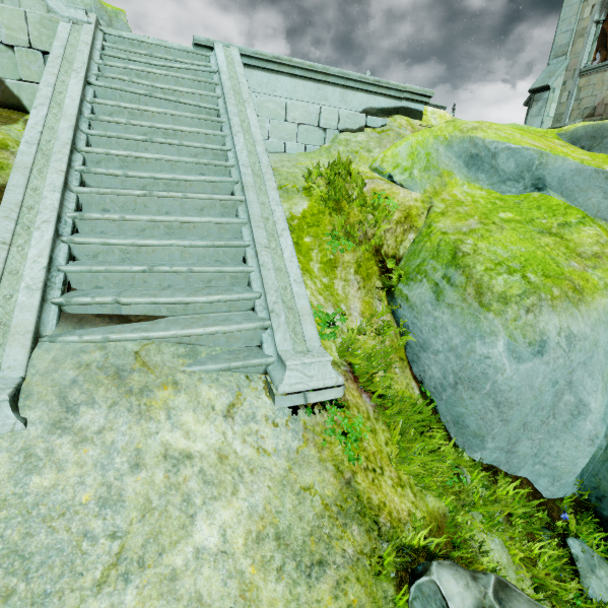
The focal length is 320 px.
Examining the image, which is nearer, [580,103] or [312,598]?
[312,598]

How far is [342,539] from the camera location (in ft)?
8.80

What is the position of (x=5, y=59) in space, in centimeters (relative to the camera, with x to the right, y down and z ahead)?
(-499, -410, 552)

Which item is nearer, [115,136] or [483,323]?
[483,323]

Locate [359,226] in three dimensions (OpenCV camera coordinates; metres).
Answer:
(0.97, -1.33, 5.59)

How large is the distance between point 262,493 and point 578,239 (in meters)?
5.88

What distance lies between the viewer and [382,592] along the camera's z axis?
2.56m

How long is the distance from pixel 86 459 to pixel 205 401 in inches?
36.8

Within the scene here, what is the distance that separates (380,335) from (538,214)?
3.66 m

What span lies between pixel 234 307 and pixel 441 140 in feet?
19.0

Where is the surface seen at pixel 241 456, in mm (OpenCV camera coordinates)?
(-535, 1301, 2778)

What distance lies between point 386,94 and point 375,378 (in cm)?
787

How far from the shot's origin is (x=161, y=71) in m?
5.78

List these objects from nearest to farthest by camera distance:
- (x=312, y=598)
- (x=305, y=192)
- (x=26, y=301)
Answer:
(x=312, y=598), (x=26, y=301), (x=305, y=192)

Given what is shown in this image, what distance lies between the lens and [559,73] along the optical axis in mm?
13160

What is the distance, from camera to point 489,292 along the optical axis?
4.37 metres

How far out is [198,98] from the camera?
5848mm

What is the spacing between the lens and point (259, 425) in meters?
3.02

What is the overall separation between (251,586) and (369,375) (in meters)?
2.73

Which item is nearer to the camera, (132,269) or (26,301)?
(26,301)

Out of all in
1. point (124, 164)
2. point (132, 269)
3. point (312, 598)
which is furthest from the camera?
point (124, 164)

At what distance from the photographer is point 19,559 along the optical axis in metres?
1.89

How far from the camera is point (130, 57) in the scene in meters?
5.88
